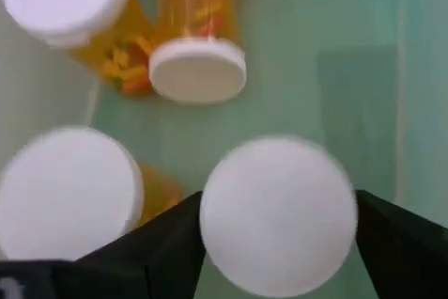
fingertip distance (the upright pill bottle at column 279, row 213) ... 1.1 inches.
